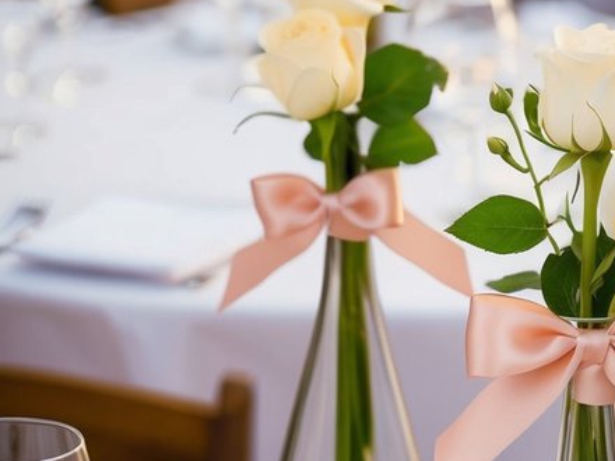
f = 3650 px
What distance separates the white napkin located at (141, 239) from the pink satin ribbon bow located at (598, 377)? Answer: Straight line: 1.11 m.
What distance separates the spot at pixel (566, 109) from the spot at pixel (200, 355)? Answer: Straight line: 1.06 m.
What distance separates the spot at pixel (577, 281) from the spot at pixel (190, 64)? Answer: Straight line: 1.70 m.
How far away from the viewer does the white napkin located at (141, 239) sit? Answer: The depth is 2.47 m.
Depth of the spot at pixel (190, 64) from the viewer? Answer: Depth: 3.07 m.
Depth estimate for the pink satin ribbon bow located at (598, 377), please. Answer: Depth: 1.40 m.
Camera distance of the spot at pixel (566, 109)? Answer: Estimated at 1.37 m.
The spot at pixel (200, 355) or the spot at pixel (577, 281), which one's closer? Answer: I'd say the spot at pixel (577, 281).
